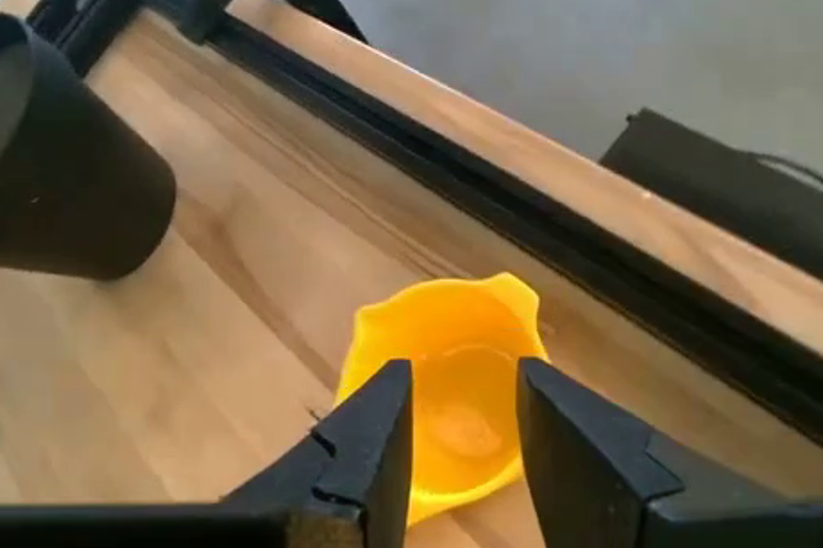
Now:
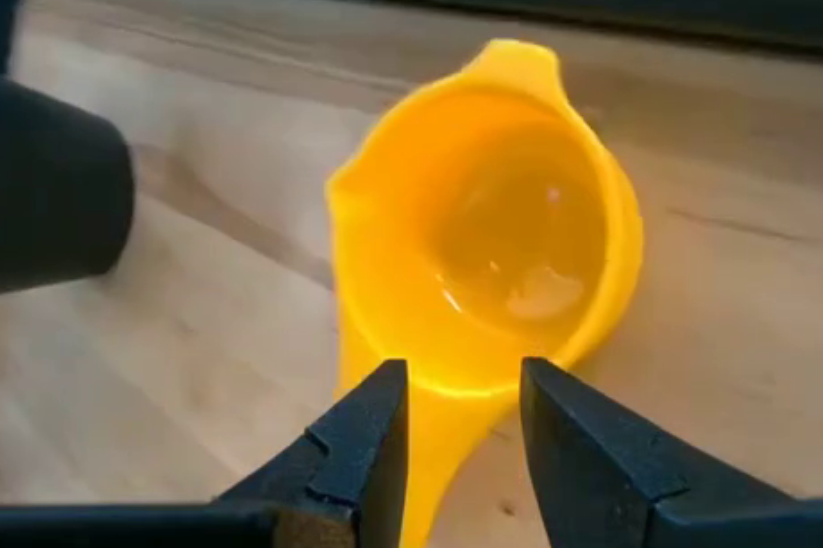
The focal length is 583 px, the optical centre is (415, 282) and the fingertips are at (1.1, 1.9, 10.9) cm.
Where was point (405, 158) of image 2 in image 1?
[415, 312]
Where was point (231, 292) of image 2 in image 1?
[223, 341]
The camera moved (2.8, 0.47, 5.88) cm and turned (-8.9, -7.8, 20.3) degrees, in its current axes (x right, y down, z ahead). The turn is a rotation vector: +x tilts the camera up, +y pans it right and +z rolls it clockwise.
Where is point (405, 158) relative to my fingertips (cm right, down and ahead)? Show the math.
Same point in image 1: (415, 312)
Lens distortion: small
With the camera's turn undone = (415, 312) rotated by (8.9, 7.8, -20.3) degrees = (488, 207)
Shift in x = 488 - 405 = 83 px
Pixels from centre = 488 - 415 = 73 px
Depth = (focal length * move right - pixels from centre * move ahead) / shift = (583 * 2.8 - 73 * 5.88) / 83 = (1632.4 - 429.24) / 83 = 1203.16 / 83 = 14.5 cm
Right of the camera = (x - centre x) * depth / focal length = (405 - 415) * 14.5 / 583 = -0.2 cm
Down from the camera = (y - centre y) * depth / focal length = (158 - 282) * 14.5 / 583 = -3.1 cm
From the fingertips = (right, down, depth) - fingertips = (-0.2, -3.1, 14.5) - (1.1, 1.9, 10.9) = (-1.3, -5.0, 3.6) cm
Would the fingertips close on that exact spot? no
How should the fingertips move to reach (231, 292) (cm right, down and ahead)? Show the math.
Same point in image 1: (223, 341)
Lens distortion: small
With the camera's turn undone = (223, 341) rotated by (8.9, 7.8, -20.3) degrees = (323, 298)
Shift in x = 323 - 231 = 92 px
Pixels from centre = 323 - 415 = -92 px
Depth = (focal length * move right - pixels from centre * move ahead) / shift = (583 * 2.8 - (-92) * 5.88) / 92 = (1632.4 - (-540.96)) / 92 = 2173.36 / 92 = 23.6 cm
Right of the camera = (x - centre x) * depth / focal length = (231 - 415) * 23.6 / 583 = -7.4 cm
Down from the camera = (y - centre y) * depth / focal length = (292 - 282) * 23.6 / 583 = 0.4 cm
From the fingertips = (right, down, depth) - fingertips = (-7.4, 0.4, 23.6) - (1.1, 1.9, 10.9) = (-8.5, -1.5, 12.7) cm
Would the fingertips close on that exact spot? no
